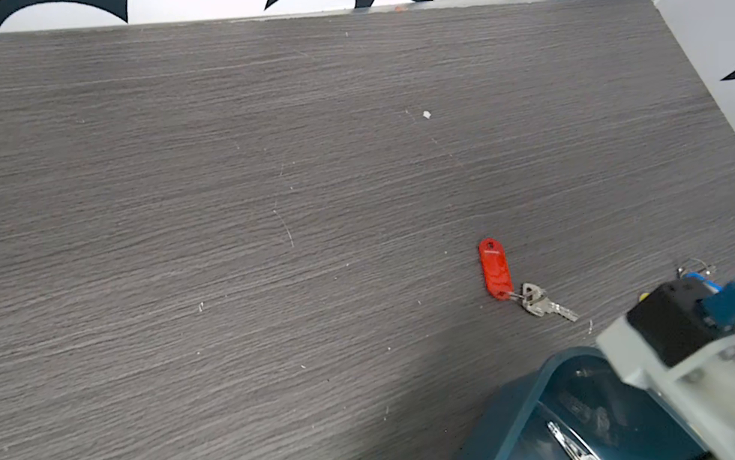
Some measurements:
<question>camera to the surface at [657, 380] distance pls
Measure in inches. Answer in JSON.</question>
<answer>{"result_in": 10.5}</answer>
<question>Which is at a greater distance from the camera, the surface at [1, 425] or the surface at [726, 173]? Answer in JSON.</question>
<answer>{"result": "surface at [726, 173]"}</answer>
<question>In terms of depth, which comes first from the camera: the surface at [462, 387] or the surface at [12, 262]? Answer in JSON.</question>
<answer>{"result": "surface at [12, 262]"}</answer>
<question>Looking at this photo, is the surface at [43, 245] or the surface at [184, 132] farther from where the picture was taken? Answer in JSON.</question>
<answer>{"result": "surface at [184, 132]"}</answer>
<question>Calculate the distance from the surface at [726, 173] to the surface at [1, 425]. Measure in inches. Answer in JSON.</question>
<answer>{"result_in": 28.8}</answer>
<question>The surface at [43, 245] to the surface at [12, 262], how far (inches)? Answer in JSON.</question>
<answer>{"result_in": 0.8}</answer>
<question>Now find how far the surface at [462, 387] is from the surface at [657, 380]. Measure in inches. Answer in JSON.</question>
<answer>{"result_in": 5.3}</answer>
